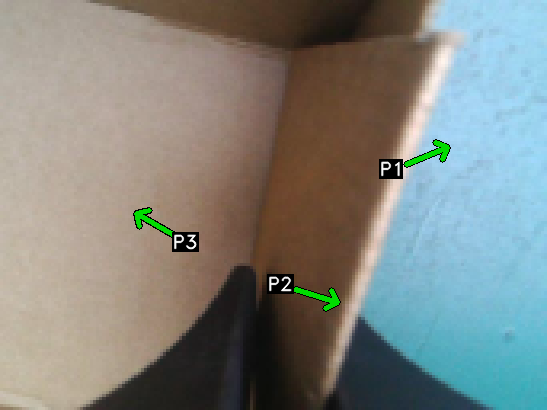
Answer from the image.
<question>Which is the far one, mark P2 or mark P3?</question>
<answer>mark P3</answer>
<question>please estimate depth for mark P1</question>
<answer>16 cm</answer>
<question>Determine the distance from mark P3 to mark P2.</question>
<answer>12 cm</answer>
